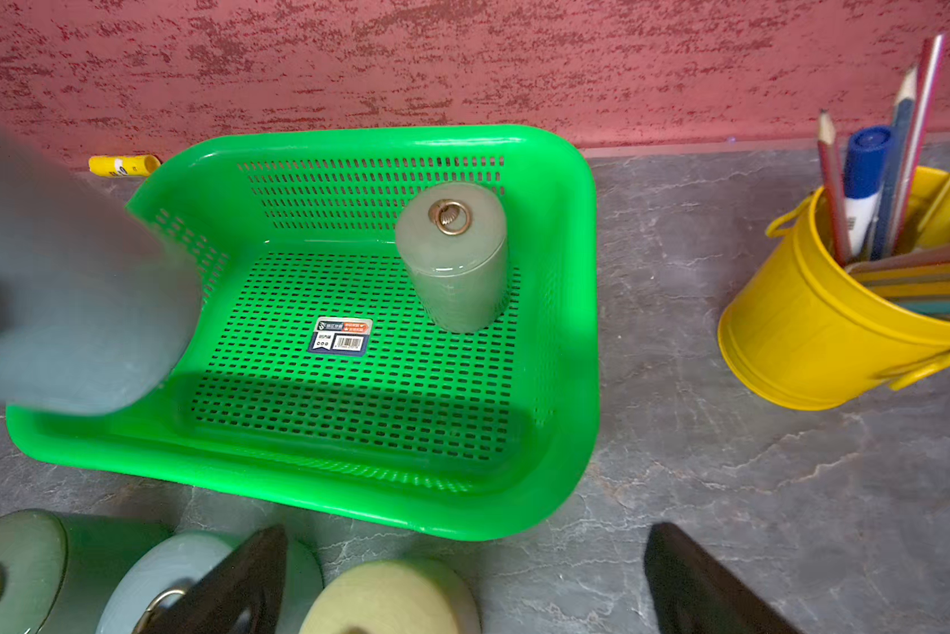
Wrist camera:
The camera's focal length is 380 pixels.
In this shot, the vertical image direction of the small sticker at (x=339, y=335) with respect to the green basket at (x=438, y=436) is up.
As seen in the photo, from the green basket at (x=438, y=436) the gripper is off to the right.
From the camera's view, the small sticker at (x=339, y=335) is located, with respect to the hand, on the left.
